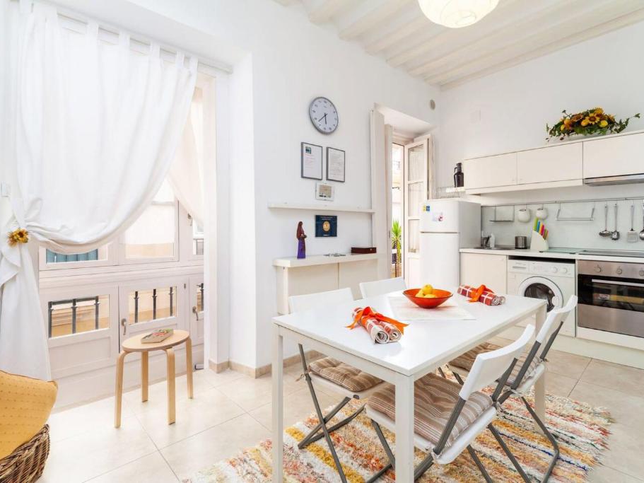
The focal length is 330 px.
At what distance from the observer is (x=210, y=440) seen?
6.39 ft

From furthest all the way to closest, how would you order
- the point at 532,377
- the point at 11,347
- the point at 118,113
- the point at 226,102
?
the point at 226,102 > the point at 118,113 > the point at 11,347 > the point at 532,377

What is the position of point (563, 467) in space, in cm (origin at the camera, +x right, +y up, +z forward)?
(123, -115, 162)

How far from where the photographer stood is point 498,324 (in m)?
1.43

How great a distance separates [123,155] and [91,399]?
2.36 metres

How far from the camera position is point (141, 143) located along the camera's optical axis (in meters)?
2.47

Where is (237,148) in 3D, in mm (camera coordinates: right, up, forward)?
(-740, 827, 2932)

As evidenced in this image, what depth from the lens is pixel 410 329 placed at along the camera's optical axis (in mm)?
1406

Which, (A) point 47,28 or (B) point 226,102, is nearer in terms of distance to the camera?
(A) point 47,28

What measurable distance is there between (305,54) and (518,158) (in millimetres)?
2538

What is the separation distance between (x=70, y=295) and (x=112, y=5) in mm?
2377

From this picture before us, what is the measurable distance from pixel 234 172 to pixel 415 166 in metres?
2.97

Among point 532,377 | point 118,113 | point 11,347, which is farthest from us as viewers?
point 118,113

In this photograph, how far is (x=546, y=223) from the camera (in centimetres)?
370

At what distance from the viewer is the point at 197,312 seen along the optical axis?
151 inches

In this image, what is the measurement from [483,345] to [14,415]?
234 cm

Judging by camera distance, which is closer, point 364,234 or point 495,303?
point 495,303

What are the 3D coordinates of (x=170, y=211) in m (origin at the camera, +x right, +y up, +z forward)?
(-1.70, 0.33, 3.74)

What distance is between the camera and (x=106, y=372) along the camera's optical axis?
328 centimetres

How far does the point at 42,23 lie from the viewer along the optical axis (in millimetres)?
2107

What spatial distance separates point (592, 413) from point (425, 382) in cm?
143

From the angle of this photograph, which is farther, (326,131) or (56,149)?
(326,131)

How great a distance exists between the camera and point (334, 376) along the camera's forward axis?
1.62 metres
